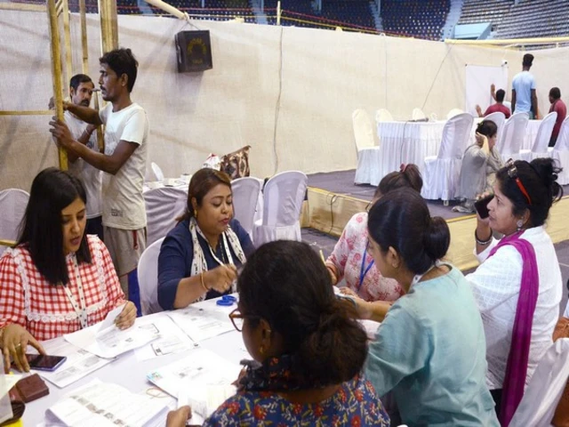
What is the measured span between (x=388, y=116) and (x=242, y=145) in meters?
2.28

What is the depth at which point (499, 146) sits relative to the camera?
6.56 m

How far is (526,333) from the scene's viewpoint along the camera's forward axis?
1800 mm

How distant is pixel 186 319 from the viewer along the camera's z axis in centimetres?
185

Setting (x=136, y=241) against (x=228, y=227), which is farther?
(x=136, y=241)

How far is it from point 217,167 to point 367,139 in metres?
2.95

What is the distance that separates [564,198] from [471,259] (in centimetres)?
173

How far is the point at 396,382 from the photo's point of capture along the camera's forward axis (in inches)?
51.9

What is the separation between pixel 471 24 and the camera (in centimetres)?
1647

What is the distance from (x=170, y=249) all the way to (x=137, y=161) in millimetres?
954

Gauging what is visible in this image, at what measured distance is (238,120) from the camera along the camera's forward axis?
6.88 m

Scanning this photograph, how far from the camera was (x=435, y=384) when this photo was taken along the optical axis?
1335 mm

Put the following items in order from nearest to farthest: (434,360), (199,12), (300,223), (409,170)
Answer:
1. (434,360)
2. (409,170)
3. (300,223)
4. (199,12)

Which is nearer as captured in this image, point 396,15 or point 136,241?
point 136,241

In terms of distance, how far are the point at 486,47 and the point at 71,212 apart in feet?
31.2

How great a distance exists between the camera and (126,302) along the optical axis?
185 centimetres

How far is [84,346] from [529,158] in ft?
22.0

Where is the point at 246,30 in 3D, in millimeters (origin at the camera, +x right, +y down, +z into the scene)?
(-491, -2374, 6793)

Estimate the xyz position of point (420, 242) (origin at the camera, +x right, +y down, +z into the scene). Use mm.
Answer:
(384, 82, 1482)

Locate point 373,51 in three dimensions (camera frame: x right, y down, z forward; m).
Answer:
(1.37, -2.48, 8.00)

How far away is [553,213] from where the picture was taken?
5.39 m

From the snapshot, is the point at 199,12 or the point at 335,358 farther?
the point at 199,12

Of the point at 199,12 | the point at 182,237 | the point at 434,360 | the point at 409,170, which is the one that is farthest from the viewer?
the point at 199,12
